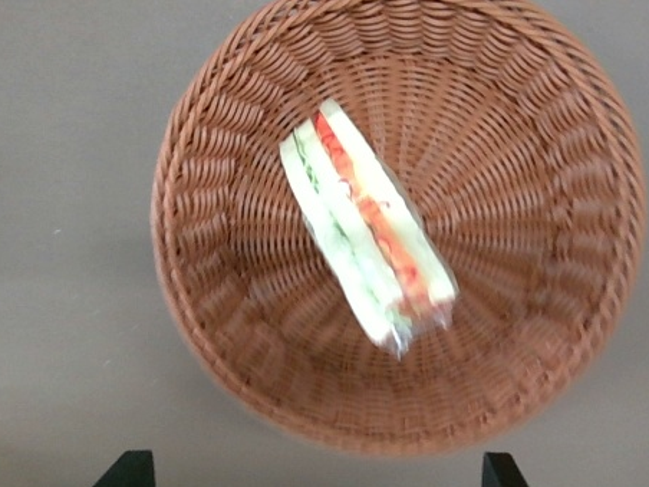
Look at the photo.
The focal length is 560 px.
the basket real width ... 289 millimetres
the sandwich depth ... 293 millimetres
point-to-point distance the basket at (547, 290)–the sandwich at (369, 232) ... 149 millimetres
